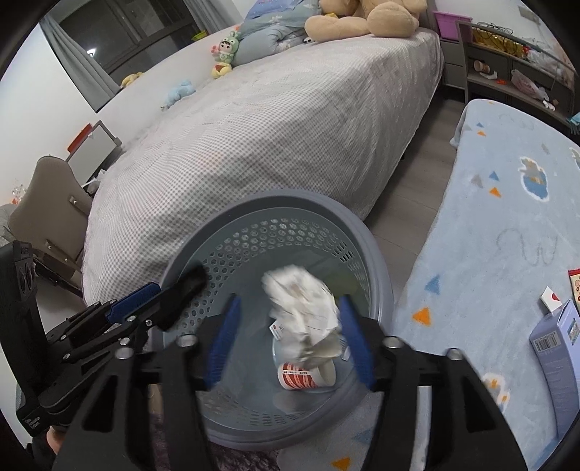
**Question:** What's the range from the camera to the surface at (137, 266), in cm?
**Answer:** 25.9cm

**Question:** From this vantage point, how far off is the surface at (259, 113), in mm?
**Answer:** 330mm

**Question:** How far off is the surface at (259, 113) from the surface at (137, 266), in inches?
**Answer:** 12.1in

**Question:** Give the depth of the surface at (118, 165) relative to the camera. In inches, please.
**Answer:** 28.3in

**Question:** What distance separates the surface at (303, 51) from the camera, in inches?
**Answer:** 27.2in

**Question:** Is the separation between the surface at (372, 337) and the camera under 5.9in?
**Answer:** yes

